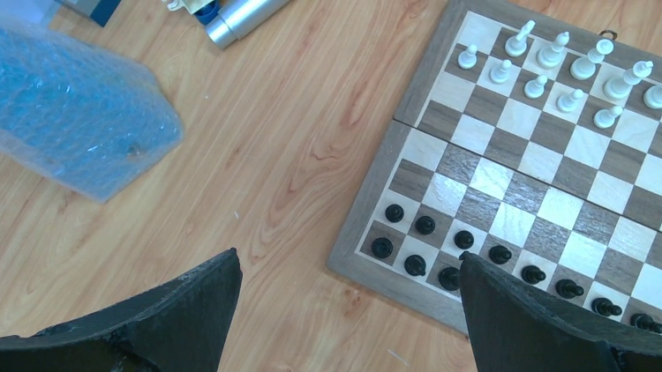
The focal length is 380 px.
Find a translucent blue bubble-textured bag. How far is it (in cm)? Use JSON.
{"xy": [74, 112], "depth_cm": 27.3}
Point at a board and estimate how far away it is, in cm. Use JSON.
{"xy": [591, 197], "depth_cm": 31.6}
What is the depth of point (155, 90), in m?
0.367
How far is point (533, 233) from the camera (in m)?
0.317
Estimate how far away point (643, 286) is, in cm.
30.5
